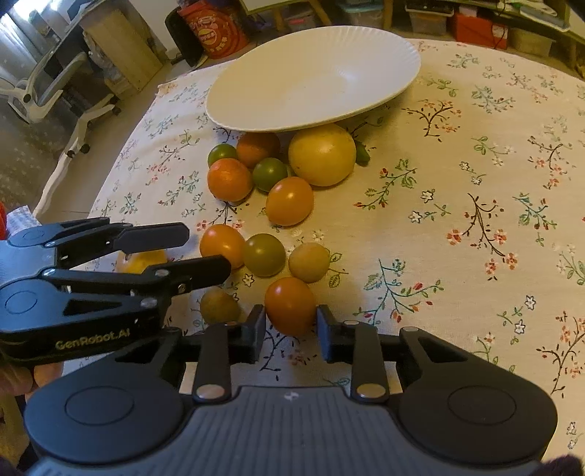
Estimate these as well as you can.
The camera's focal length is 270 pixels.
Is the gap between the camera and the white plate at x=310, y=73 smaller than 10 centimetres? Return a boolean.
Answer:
false
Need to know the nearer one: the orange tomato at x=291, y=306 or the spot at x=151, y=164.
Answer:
Should be the orange tomato at x=291, y=306.
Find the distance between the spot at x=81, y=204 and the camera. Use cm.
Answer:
I'd say 102.1 centimetres.
